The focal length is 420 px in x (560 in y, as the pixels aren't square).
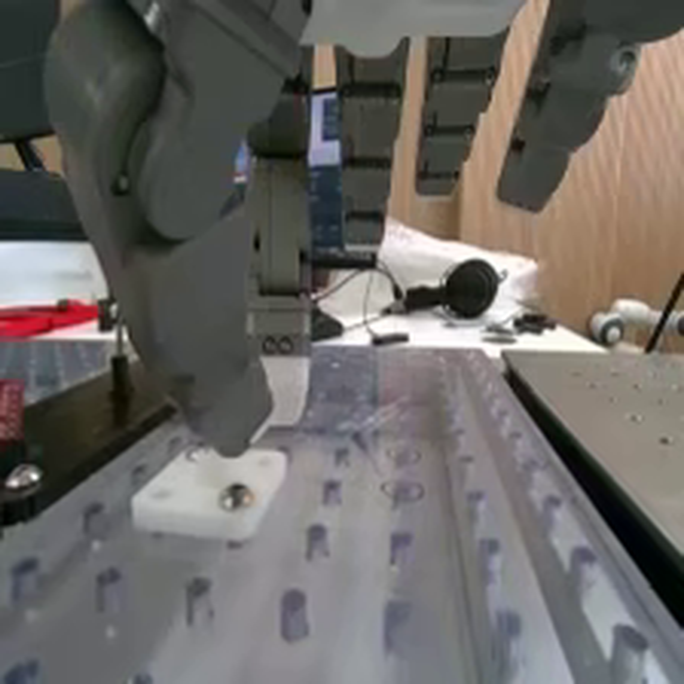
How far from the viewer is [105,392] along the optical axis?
221 mm

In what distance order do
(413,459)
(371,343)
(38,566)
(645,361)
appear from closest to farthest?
(38,566) < (413,459) < (645,361) < (371,343)

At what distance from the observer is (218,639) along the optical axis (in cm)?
9.1

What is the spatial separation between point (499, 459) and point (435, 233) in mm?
2530

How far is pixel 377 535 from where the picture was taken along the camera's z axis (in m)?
0.123

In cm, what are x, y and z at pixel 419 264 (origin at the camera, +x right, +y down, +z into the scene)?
(17.5, -13.8, 100.2)

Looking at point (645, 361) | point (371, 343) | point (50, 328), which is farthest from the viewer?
point (50, 328)

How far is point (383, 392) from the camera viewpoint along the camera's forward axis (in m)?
0.243

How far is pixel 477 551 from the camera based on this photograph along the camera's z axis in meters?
0.116

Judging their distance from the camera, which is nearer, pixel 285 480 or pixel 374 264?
pixel 285 480

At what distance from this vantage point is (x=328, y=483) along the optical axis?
0.494 feet

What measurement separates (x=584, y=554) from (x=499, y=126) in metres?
2.444

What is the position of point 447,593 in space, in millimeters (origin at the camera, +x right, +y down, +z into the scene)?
(25, 47, 103)

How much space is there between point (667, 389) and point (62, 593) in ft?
0.982

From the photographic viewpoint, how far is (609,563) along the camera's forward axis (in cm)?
11.1

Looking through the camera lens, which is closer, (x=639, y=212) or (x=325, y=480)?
(x=325, y=480)

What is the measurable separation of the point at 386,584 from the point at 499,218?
8.060ft

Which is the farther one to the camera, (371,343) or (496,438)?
(371,343)

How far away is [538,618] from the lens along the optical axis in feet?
0.314

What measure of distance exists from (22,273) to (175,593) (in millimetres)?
1286

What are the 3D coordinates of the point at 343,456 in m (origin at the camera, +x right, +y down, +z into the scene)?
(-0.001, 0.035, 0.169)

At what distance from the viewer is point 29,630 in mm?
93

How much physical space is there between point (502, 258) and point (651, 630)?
1.018m
